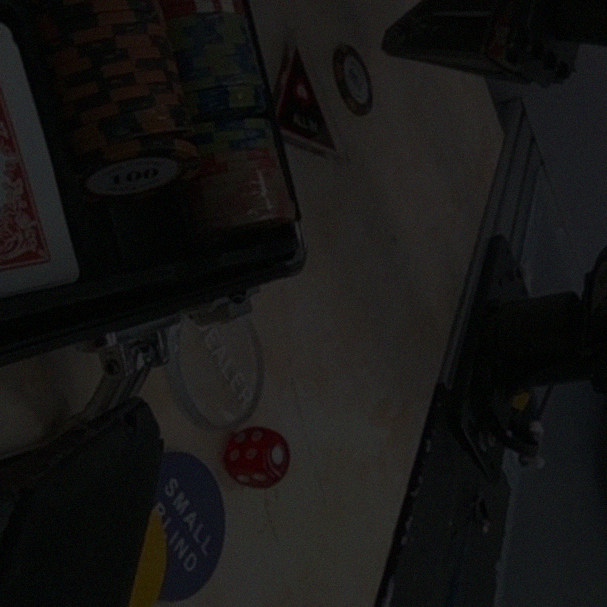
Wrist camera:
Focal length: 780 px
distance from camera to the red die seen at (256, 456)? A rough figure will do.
Roughly 0.28 metres from the viewpoint.

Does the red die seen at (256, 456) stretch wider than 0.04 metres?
no

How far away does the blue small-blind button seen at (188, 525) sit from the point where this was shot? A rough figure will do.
0.26 metres from the camera.

